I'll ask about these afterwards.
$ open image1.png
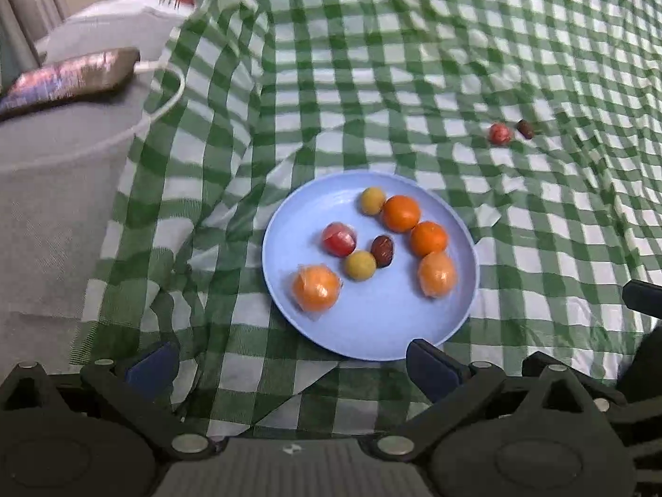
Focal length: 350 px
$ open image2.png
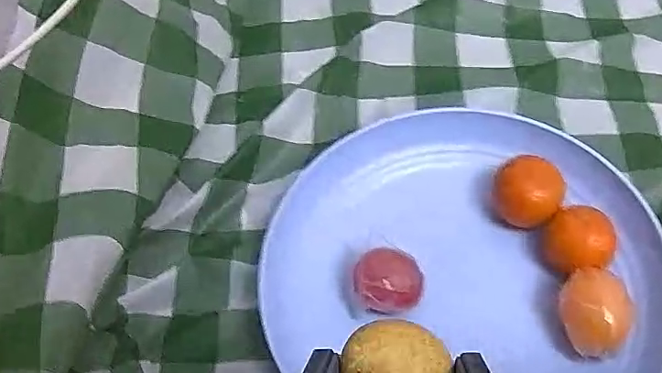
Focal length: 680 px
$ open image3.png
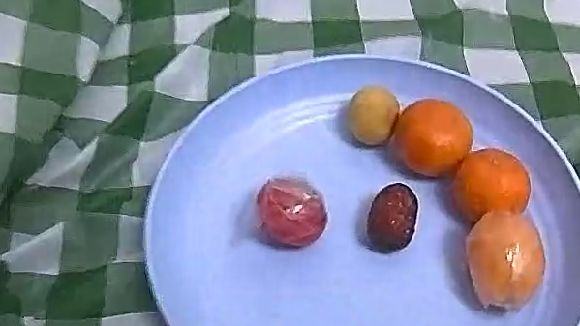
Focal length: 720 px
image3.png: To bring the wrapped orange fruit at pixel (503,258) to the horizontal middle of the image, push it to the left.
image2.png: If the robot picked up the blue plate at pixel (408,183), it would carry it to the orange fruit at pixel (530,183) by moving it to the right in the frame.
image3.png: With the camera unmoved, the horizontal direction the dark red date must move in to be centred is left.
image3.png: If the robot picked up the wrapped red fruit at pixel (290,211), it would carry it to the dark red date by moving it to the right in the frame.
